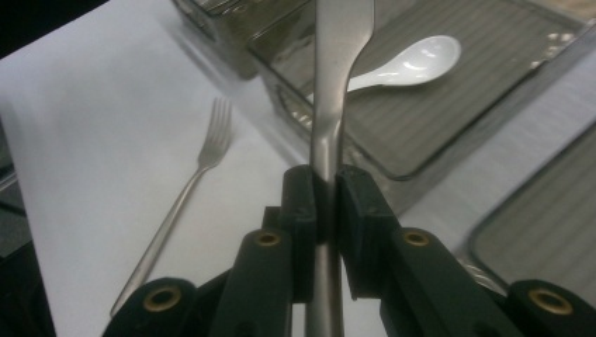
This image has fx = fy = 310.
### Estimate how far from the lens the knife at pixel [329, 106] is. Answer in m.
0.085

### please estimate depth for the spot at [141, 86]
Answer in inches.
13.1

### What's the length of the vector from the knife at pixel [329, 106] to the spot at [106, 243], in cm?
25.3

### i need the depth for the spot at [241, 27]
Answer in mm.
262

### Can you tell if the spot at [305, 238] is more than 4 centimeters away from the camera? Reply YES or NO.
YES

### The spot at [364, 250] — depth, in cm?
7.1

